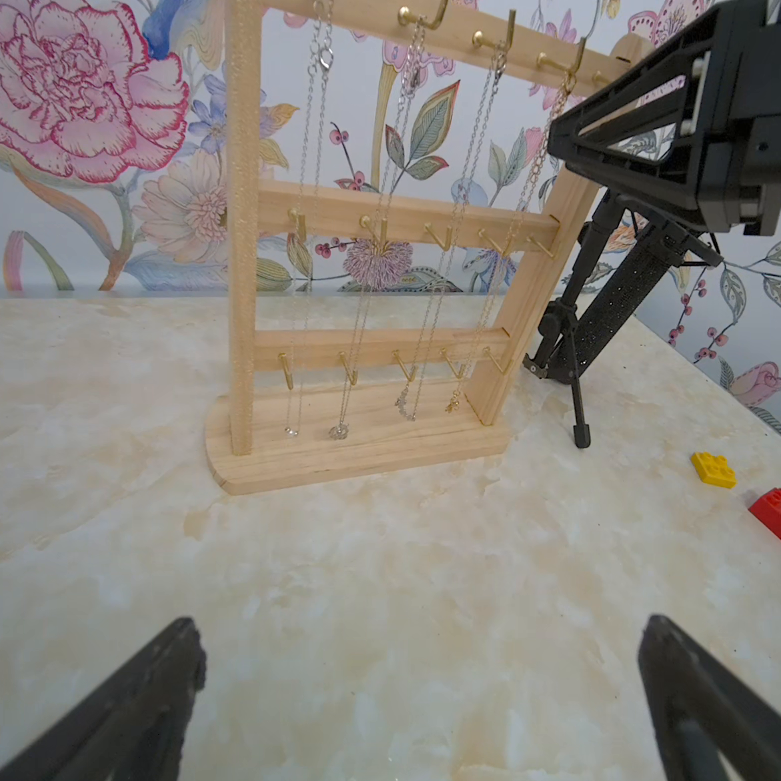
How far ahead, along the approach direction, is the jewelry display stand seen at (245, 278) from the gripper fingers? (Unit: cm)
17.2cm.

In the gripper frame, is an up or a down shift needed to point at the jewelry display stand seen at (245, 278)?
Up.

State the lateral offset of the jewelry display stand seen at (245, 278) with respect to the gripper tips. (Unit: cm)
Left by 9.3cm.

